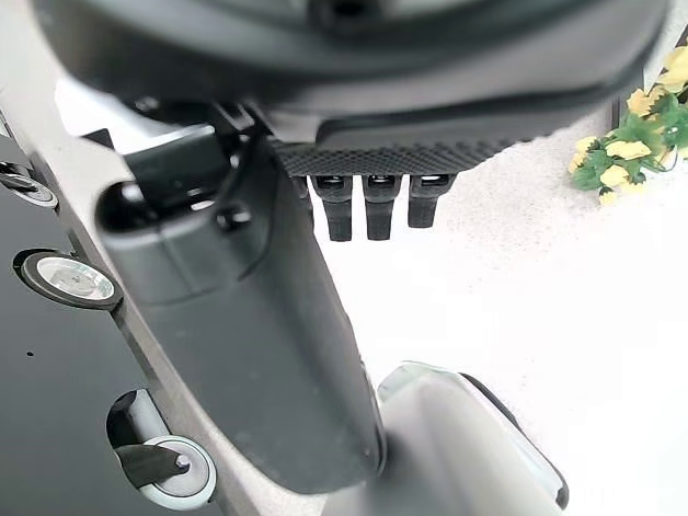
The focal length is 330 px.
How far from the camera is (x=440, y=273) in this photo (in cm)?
47.1

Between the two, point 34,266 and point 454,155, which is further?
point 34,266

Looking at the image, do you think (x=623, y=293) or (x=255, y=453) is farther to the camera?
(x=623, y=293)

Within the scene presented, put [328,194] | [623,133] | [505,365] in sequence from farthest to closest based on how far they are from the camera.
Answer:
[505,365] > [623,133] > [328,194]

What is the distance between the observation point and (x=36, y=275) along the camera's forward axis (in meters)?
0.635

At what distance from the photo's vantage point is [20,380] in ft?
1.465

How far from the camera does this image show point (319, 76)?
0.047 metres

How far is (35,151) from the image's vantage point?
1041 millimetres

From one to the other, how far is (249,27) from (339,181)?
81 millimetres

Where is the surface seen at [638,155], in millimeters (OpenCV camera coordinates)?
(258, -90, 293)

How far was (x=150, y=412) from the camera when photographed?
1.811 ft

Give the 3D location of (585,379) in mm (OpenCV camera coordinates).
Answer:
(283, 143, 383)

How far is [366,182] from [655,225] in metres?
0.447

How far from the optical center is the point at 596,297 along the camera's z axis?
1.304ft

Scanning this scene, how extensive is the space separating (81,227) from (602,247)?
1.078 m

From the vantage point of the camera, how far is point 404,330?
46.9 centimetres

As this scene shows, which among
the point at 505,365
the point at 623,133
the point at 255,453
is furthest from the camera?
the point at 505,365

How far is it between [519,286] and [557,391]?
5.18 inches

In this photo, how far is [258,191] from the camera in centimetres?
5.3

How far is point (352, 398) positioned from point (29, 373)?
626 mm

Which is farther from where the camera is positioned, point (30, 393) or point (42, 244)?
point (42, 244)

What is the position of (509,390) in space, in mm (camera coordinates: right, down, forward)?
(206, 165, 406)

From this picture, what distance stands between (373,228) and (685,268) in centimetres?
42.6
